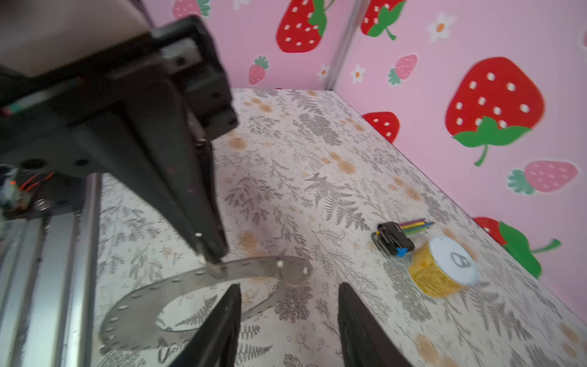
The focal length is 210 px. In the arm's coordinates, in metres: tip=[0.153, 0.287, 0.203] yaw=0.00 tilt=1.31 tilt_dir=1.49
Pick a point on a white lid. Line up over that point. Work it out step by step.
White lid: pixel (453, 260)
Where the gripper would land: (241, 366)
Error right in the image ≈ 0.296 m
Error up in the image ≈ 0.114 m
Image right, in the arm's axes = (cos(yaw), sin(yaw)) = (cos(0.00), sin(0.00)) = (1.000, 0.000)
Image up, in the arm's axes = (-sin(yaw), cos(yaw)) = (0.000, 1.000)
Move = error right × image right + error up × image up = 0.296 × (1.000, 0.000) + 0.114 × (0.000, 1.000) = (0.296, 0.114) m
New position = tip + move = (0.153, 0.287) + (0.296, 0.114) = (0.449, 0.401) m
Distance to move = √(0.296² + 0.114²) = 0.317 m
Already lined up (within 0.02 m)? 0.317 ≥ 0.02, so no
